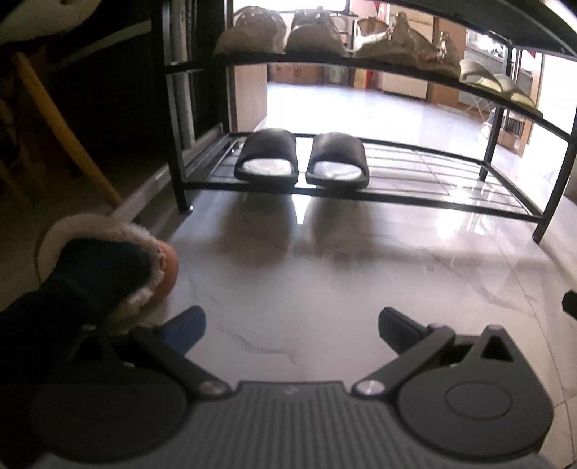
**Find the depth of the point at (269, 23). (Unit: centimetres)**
30.4

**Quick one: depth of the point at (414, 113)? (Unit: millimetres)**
1478

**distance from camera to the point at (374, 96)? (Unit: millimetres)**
1942

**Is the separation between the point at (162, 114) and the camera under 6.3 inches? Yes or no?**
no

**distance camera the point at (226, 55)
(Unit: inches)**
11.6

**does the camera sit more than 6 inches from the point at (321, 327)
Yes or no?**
yes

